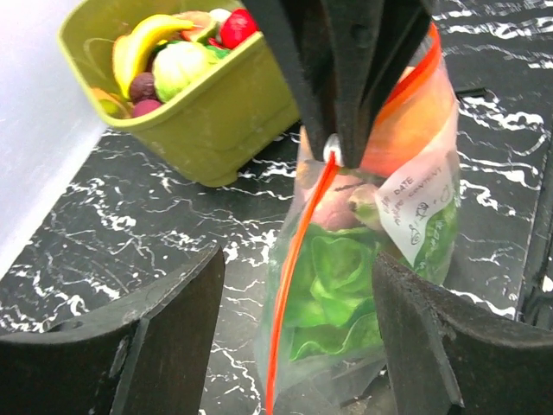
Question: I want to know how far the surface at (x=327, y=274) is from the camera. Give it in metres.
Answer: It's 0.245 metres away.

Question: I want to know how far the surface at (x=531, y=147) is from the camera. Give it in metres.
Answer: It's 0.396 metres away.

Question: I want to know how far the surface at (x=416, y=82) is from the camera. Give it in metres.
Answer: It's 0.192 metres away.

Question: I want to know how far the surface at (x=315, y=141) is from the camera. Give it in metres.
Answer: It's 0.184 metres away.

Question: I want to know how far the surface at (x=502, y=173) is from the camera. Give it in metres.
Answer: It's 0.395 metres away.

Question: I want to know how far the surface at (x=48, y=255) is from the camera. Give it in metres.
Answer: It's 0.607 metres away.

